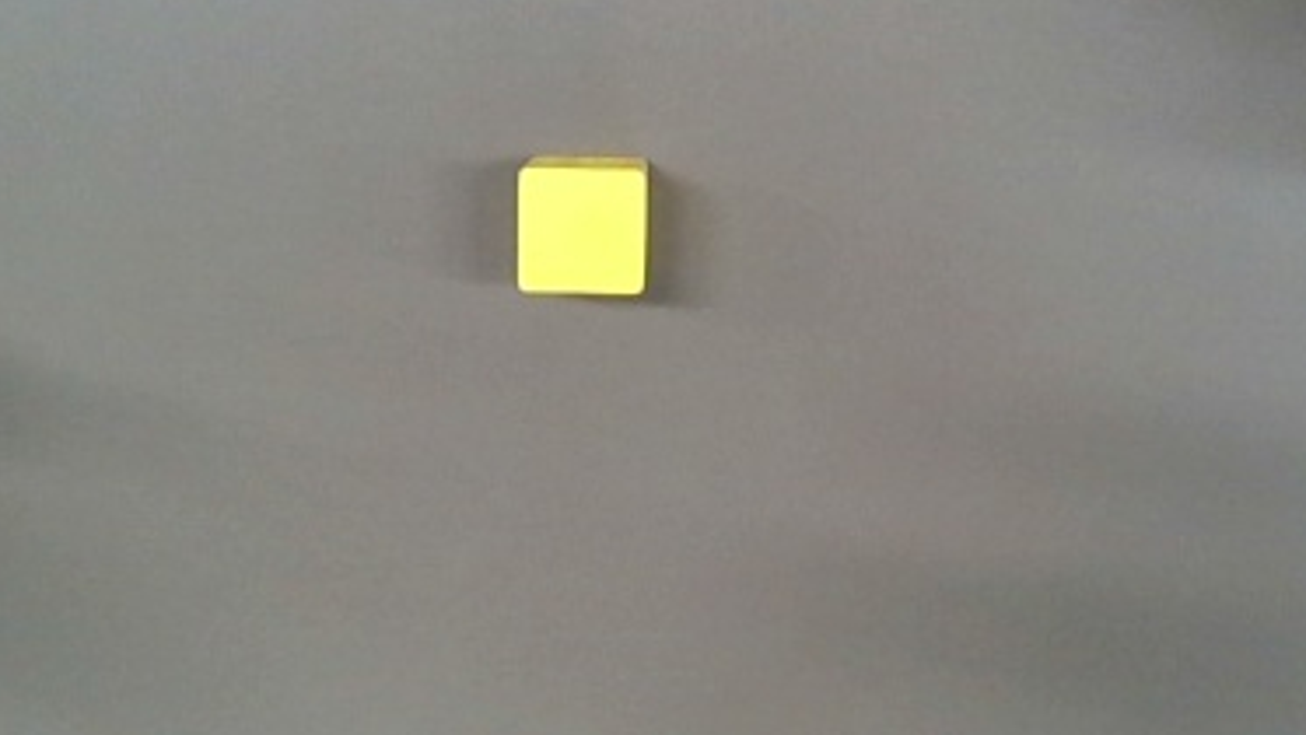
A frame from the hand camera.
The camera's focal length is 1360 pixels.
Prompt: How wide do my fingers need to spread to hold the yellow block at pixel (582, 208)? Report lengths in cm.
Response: about 4.9 cm

